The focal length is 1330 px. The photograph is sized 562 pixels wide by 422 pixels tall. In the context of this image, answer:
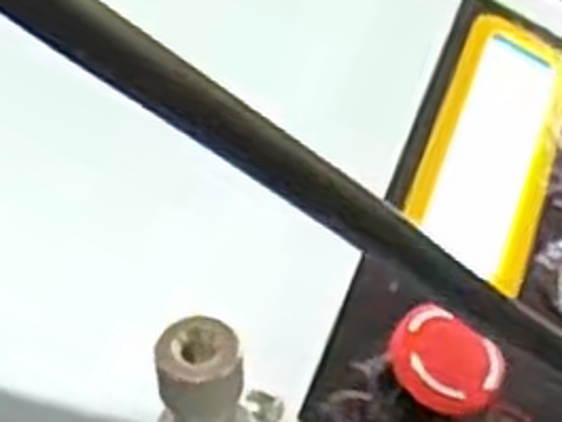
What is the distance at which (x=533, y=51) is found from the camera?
359mm

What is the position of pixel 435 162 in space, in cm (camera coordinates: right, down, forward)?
(3.8, -1.2, 32.3)

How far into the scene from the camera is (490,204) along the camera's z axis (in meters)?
0.319

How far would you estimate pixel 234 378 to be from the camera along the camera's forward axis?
0.214 metres

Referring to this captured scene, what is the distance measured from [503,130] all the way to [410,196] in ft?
0.133

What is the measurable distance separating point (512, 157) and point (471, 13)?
0.050 meters

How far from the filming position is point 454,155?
12.84 inches

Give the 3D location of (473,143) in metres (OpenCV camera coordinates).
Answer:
(0.048, -0.017, 0.331)

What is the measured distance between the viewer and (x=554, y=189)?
0.329m

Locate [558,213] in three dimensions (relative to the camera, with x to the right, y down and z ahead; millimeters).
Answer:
(68, 0, 325)

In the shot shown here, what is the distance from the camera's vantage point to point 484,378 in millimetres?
264

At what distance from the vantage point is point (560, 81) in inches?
13.98

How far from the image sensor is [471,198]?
319mm

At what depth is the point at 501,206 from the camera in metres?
0.320
